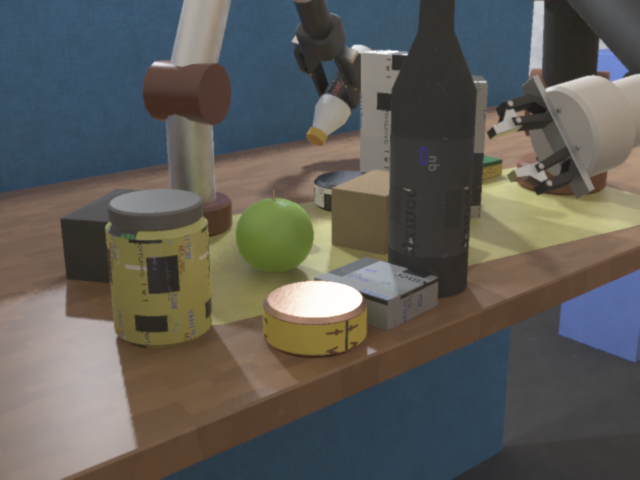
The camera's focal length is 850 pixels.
Is the surface at (340, 272) more than 180 centimetres from where the picture was taken? Write 1 for yes and 0 for no.
0
What's the z-distance of the can at (314, 319) from the camera? Report lengths in centimeters.
65.4
Which is nearer in depth, the surface at (387, 459) or the box at (387, 290)?
box at (387, 290)
How far away from the viewer does the jar at (159, 267) sit? Report lengths in centimeters.
65.6
nearer the camera? the surface at (177, 79) or the surface at (200, 331)
surface at (200, 331)
What's the range from the camera to the surface at (517, 478)? Report lengths in centimeters.
205.0
